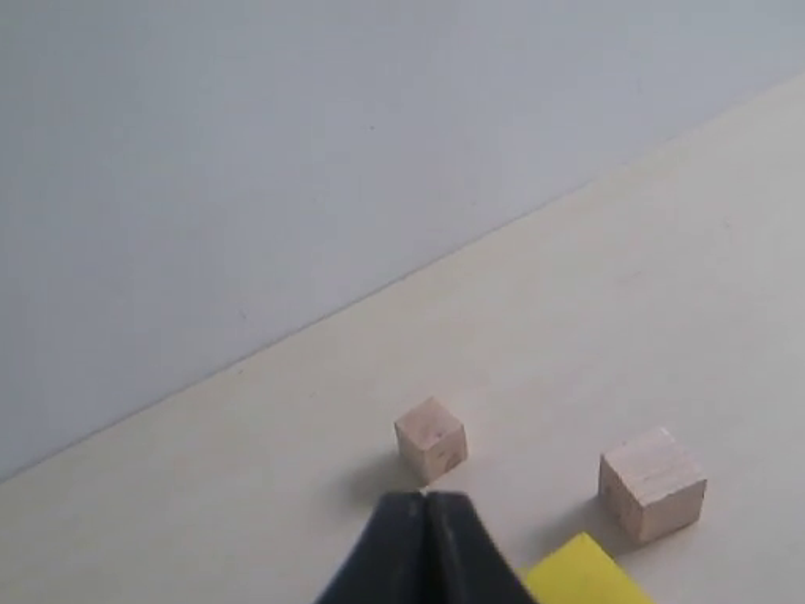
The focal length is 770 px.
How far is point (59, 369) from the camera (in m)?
0.612
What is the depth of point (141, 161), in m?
0.556
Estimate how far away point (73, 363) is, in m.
0.616
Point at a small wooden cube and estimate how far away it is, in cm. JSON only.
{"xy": [652, 484], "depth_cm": 51.0}
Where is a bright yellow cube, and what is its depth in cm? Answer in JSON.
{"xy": [581, 590], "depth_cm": 36.6}
